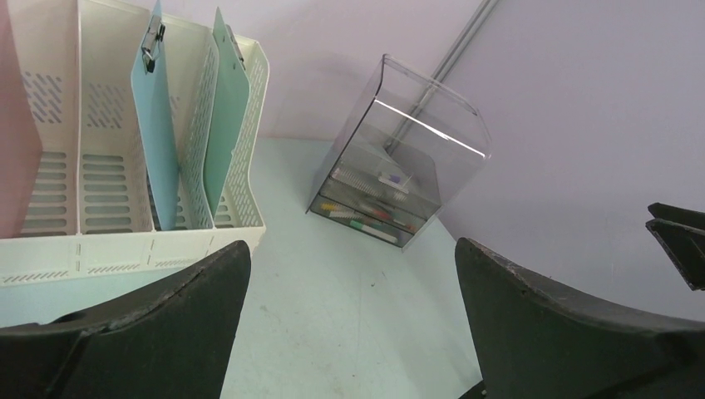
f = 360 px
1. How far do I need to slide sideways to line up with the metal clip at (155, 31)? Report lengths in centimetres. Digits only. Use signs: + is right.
-23.0
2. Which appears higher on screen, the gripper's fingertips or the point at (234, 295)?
the gripper's fingertips
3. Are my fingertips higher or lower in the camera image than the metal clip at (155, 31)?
lower
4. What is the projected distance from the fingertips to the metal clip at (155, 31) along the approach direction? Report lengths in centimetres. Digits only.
33.5
